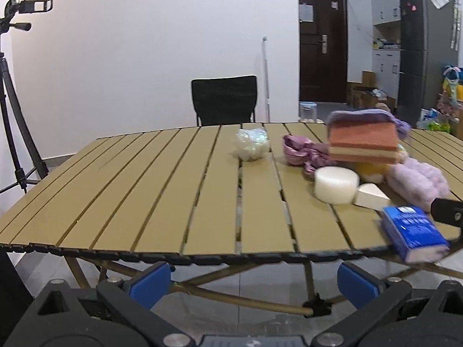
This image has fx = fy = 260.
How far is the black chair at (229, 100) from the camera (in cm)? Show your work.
Physical size ≈ 34.5 cm
Edges: (192, 103), (257, 99)
Apparent size = √((257 - 192)² + (103 - 99)²) = 65 px
Depth = focal length · physical size / apparent size = 260 · 34.5 / 65 = 138.0 cm
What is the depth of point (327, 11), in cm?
317.2
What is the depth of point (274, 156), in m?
0.483
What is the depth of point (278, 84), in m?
1.710
